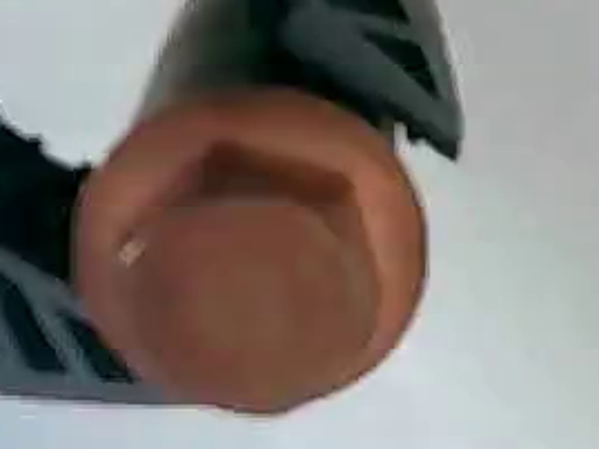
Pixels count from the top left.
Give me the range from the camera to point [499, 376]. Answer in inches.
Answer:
9.0
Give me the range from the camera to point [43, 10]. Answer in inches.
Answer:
8.6
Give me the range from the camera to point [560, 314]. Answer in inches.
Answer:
8.9
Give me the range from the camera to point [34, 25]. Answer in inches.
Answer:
8.6
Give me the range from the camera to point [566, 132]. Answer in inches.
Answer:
8.9
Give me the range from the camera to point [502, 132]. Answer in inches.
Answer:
8.8
